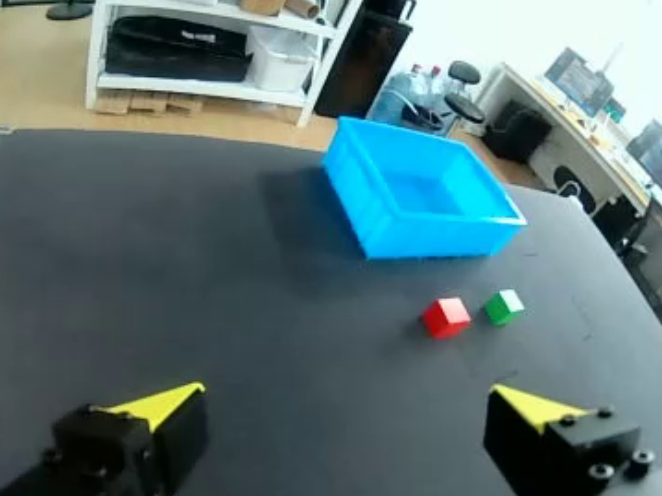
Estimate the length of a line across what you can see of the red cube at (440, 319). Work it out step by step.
Physical size ≈ 4.6 cm
Endpoints: (424, 328), (465, 307)
Size in pixels = √((465 − 424)² + (328 − 307)²) = 46 px
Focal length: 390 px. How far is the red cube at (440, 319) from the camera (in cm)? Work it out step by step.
Distance from the camera = focal length × physical size ÷ size in pixels = 390 × 4.6 ÷ 46 = 39.0 cm
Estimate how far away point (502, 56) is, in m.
2.485
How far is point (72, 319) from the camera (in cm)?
22.7
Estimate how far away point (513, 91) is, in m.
2.755
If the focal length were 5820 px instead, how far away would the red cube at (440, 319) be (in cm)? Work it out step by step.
Distance from the camera = focal length × physical size ÷ size in pixels = 5820 × 4.6 ÷ 46 = 582.0 cm
